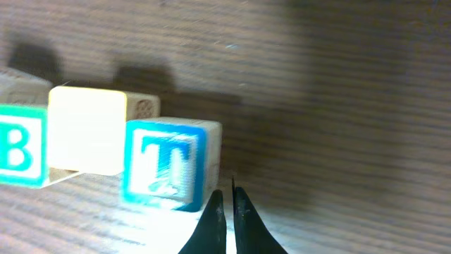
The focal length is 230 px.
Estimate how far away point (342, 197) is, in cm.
10.0
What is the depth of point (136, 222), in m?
0.12
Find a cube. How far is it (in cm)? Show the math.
Location: (25, 171)
Edges: (39, 106), (39, 187)
Size in pixels = 187 - 106 = 81 px
Actual size ~ 3.1 cm
Depth = focal length * actual size / size in pixels = 230 * 3.1 / 81 = 8.8 cm
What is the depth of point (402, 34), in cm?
9.3
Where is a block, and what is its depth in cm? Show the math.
Location: (89, 111)
Edges: (97, 173), (105, 90)
Size in pixels = sqrt((105 - 97)**2 + (173 - 90)**2) = 83 px
Actual size ~ 3.1 cm
Depth = focal length * actual size / size in pixels = 230 * 3.1 / 83 = 8.6 cm
